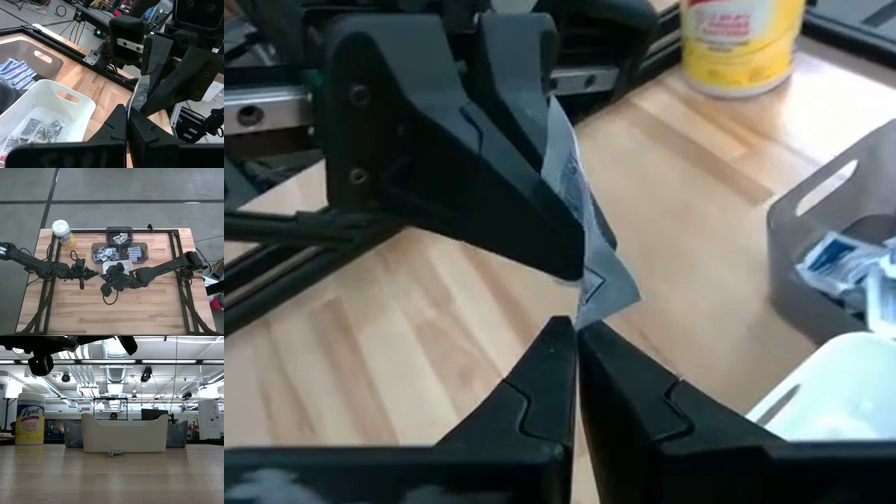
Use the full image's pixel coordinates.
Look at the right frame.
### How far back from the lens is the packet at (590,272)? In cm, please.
Somewhere near 11.0 centimetres.

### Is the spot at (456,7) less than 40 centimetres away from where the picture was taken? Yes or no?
yes

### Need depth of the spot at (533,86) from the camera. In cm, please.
13.9 centimetres.

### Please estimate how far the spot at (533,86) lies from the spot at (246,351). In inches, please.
I'd say 16.5 inches.

